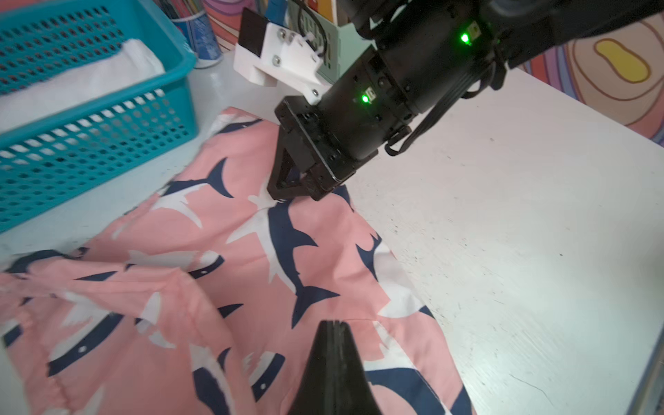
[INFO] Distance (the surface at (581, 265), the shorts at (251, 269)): 14.7 in.
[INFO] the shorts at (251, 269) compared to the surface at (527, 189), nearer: The shorts at (251, 269).
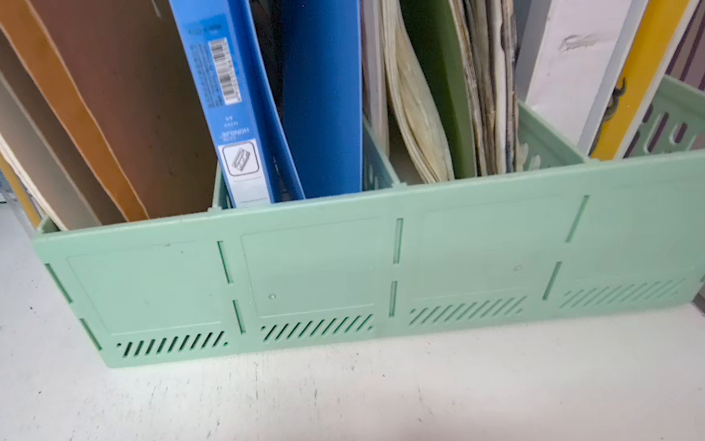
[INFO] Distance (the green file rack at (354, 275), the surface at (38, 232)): 5.7 in.
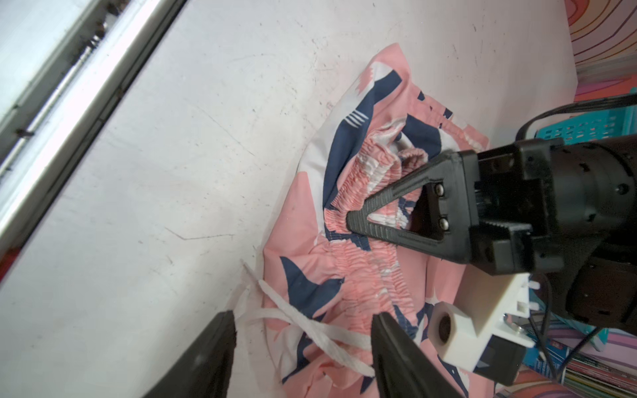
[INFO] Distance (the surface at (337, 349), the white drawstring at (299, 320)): 1.0 in.
